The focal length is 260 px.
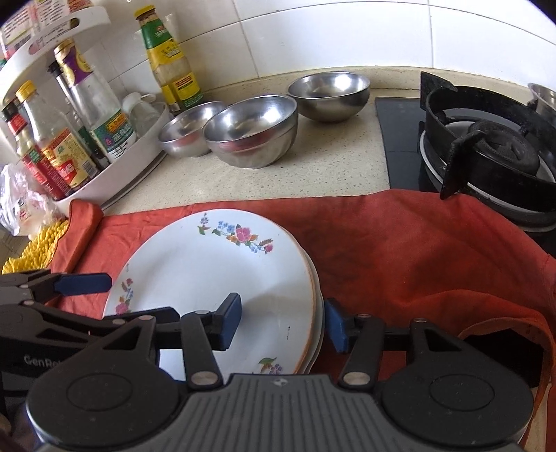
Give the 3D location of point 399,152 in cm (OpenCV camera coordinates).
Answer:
(13.5, -10.1, 25.8)

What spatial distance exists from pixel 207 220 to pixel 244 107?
193 mm

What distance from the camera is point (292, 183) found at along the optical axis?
273 millimetres

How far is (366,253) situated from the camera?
192 millimetres

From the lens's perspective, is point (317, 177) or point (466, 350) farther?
point (317, 177)

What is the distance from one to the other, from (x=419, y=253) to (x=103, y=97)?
421 millimetres

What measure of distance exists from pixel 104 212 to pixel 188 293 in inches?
11.47

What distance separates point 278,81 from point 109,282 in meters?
0.422

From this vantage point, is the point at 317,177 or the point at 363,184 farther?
the point at 317,177

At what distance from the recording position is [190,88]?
40.0cm

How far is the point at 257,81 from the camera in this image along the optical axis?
0.421 m

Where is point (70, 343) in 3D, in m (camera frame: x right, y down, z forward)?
(-0.089, 0.043, 0.079)

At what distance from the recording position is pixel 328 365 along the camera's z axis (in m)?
0.139

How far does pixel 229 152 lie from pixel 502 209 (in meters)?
0.270

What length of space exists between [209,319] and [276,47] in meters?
0.462

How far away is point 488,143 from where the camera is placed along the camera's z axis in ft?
0.659

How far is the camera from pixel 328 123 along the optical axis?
33.4cm

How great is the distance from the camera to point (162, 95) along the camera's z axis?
47.9cm

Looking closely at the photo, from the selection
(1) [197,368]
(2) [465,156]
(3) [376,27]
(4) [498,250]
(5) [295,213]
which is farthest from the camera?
(3) [376,27]

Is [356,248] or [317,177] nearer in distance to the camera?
[356,248]

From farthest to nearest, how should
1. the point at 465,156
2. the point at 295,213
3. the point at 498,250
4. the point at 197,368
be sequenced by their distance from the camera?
1. the point at 295,213
2. the point at 465,156
3. the point at 498,250
4. the point at 197,368

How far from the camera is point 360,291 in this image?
0.573 ft

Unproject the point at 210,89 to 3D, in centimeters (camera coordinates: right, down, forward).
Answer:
(-14.0, -31.5, 46.0)
